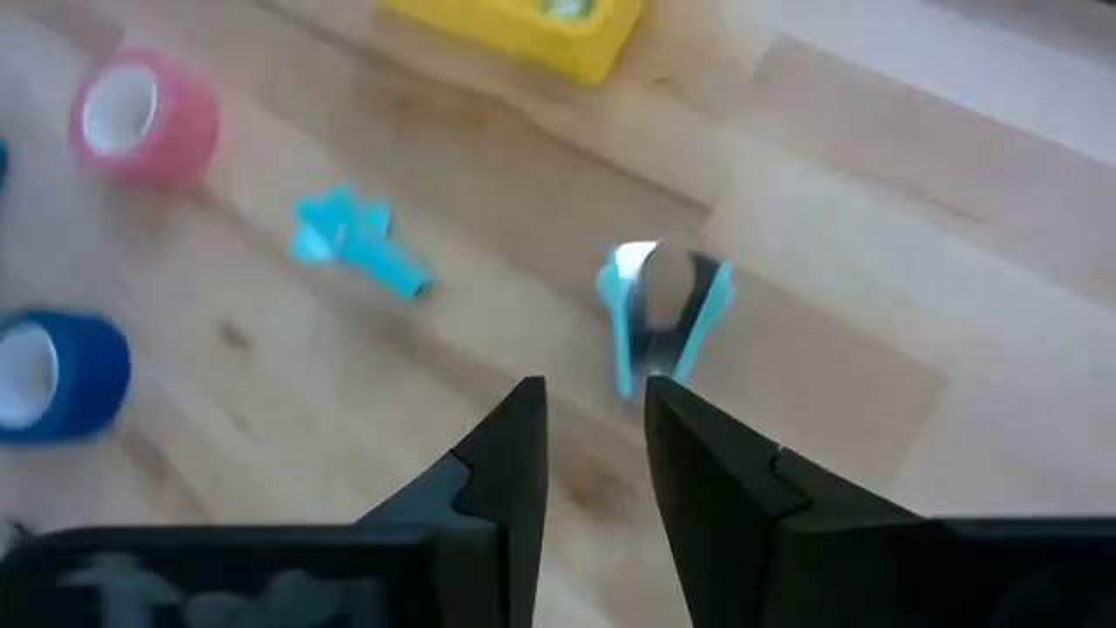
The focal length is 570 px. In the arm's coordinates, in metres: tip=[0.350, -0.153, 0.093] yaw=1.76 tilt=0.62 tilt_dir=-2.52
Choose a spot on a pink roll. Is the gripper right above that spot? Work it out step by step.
Pink roll: at (145, 107)
Going straight down, the gripper lands at: (666, 416)
Gap right in the picture ≈ -0.233 m
Gap up in the picture ≈ 0.140 m
Picture right, in the arm's axes = (cos(yaw), sin(yaw)) = (cos(1.76), sin(1.76)) = (-0.188, 0.982)
Picture up, in the arm's axes = (-sin(yaw), cos(yaw)) = (-0.982, -0.188)
Move = gap right * picture right + gap up * picture up = -0.233 * (-0.188, 0.982) + 0.140 * (-0.982, -0.188) = (-0.094, -0.255) m
Goal = tip + move = (0.350, -0.153) + (-0.094, -0.255) = (0.256, -0.408) m
Distance to move = sqrt((-0.094)^2 + (-0.255)^2) = 0.272 m
Lined up (within 0.02 m)? 0.272 >= 0.02, so no
